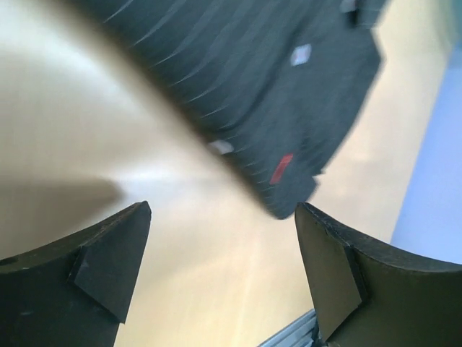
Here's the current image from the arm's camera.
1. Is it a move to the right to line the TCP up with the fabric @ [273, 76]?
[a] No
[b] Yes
[b] Yes
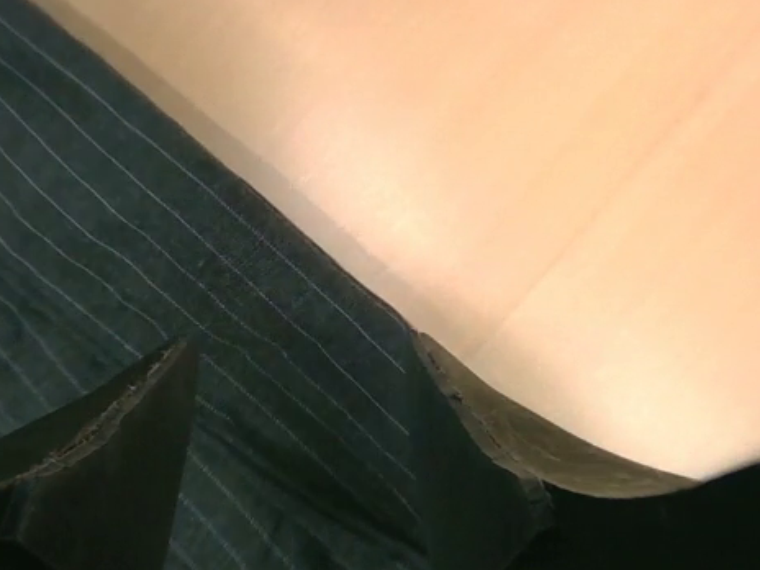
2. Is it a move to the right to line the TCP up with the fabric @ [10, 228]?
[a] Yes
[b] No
[b] No
